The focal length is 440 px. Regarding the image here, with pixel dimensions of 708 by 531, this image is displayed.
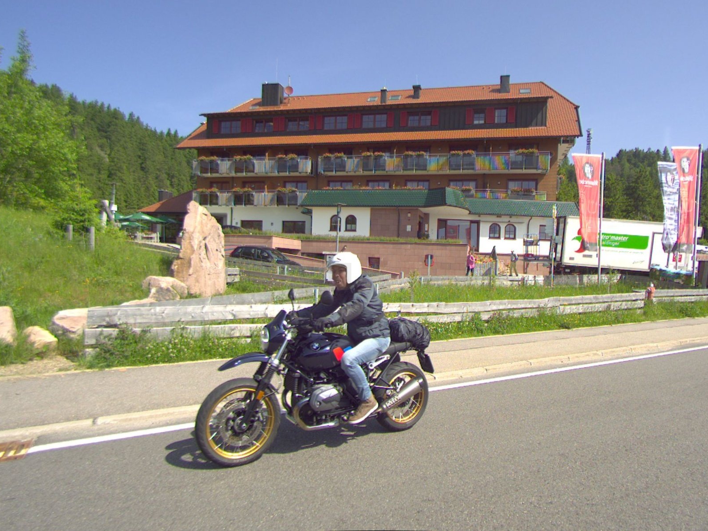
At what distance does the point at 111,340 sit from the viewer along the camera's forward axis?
631 cm

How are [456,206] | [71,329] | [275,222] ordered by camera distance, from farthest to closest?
1. [275,222]
2. [456,206]
3. [71,329]

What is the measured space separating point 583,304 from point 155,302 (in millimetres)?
10238

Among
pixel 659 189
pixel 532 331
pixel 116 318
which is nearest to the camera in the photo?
pixel 116 318

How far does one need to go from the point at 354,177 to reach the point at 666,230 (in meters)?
26.4

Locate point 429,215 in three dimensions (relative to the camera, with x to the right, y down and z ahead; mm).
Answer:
(6185, -3881, 35031)

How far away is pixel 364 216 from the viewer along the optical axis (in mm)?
33370

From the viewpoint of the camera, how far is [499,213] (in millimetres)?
34776

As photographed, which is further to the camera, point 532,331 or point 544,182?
point 544,182

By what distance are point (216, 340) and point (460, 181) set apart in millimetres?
33818

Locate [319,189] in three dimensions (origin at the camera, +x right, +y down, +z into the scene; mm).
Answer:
(-2659, -5712, 34190)

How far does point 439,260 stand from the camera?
93.5 feet

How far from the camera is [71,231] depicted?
37.8 ft

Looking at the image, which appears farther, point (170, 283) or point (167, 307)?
point (170, 283)

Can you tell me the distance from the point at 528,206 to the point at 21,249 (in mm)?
32286

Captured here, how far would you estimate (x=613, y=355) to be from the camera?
7698mm

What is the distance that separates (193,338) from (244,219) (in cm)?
3853

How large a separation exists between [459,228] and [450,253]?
14.2m

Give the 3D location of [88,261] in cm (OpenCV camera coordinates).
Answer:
(-607, -9, 1042)

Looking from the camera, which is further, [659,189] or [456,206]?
[456,206]

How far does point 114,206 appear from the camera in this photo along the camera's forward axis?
25.6 meters

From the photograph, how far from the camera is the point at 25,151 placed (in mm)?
15427

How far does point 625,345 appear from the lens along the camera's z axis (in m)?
8.36
